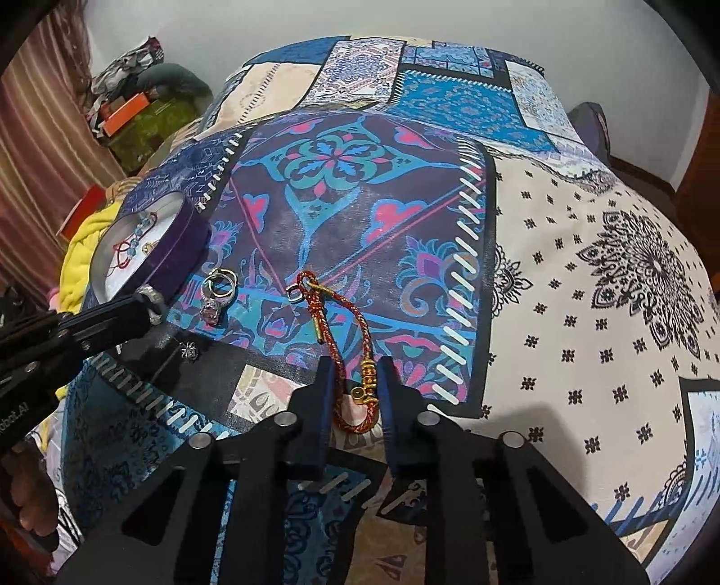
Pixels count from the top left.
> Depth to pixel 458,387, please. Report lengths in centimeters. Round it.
Somewhere near 11 cm.
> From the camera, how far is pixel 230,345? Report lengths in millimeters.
137 mm, roughly.
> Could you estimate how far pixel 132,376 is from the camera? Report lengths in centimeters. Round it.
Around 13 cm.
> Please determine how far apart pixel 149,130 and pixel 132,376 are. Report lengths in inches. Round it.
Approximately 62 in.
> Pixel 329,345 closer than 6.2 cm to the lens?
No.
